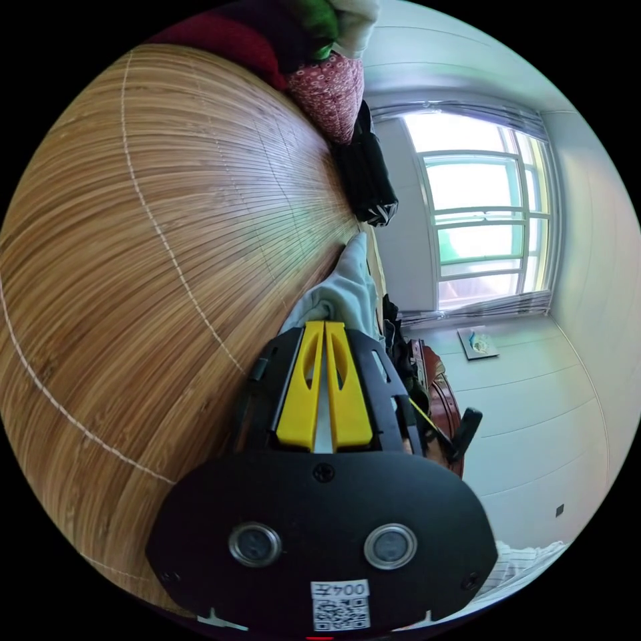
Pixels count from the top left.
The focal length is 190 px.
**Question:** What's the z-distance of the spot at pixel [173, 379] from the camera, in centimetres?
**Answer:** It's 6.3 cm away.

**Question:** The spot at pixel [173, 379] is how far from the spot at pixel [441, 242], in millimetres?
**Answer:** About 2479 mm apart.

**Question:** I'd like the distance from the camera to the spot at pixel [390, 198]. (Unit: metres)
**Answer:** 0.417 m or so.

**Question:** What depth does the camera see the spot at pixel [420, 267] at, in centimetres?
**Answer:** The depth is 199.0 cm.

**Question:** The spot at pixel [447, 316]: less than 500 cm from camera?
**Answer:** Yes

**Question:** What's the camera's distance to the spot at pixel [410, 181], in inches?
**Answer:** It's roughly 58.1 in from the lens.

